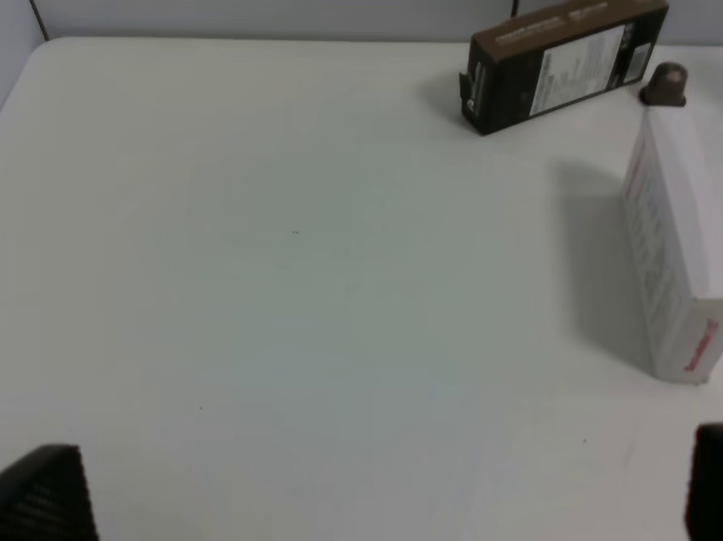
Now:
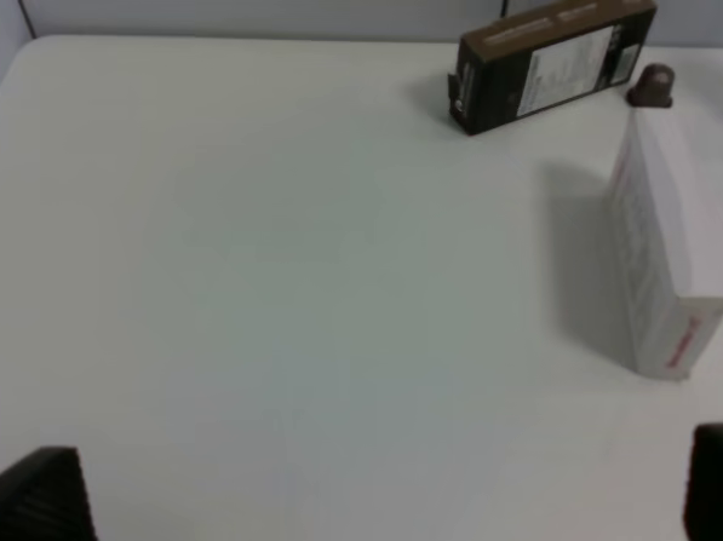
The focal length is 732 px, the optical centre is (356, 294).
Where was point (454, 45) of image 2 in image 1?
[466, 44]
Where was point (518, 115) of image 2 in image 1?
[531, 114]
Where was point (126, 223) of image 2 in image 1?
[138, 226]
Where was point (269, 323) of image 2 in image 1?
[281, 326]
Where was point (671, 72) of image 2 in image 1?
[684, 70]
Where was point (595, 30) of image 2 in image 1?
[606, 29]
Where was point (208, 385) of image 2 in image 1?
[221, 389]
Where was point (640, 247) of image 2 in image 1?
[655, 248]
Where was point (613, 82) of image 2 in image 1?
[625, 81]
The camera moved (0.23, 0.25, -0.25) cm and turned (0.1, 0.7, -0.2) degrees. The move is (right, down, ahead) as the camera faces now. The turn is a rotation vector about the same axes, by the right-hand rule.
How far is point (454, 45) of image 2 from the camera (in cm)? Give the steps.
Match in image 1: (466, 44)
Lens distortion: small
Corrected for the turn = (466, 44) rotated by (-0.1, -0.7, 0.2) degrees = (458, 46)
Disparity in x = 458 − 454 = 4 px, too small to triangulate
Depth ≈ 62.5 cm
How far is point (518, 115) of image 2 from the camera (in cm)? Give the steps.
Match in image 1: (531, 114)
Lens distortion: small
Corrected for the turn = (531, 114) rotated by (-0.1, -0.7, 0.2) degrees = (522, 116)
Disparity in x = 522 − 518 = 4 px, too small to triangulate
Depth ≈ 55.7 cm
